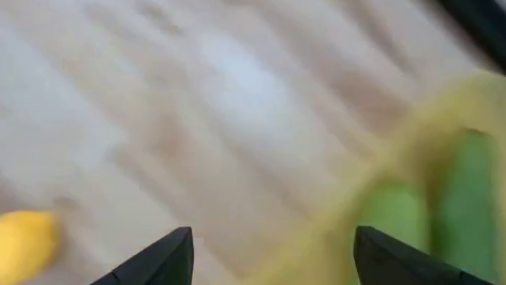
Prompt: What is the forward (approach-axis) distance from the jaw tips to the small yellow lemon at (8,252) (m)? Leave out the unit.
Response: 0.110

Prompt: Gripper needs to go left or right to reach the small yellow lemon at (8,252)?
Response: left

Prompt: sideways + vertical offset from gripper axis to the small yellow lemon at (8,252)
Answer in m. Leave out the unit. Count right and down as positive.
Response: [-0.173, 0.072]

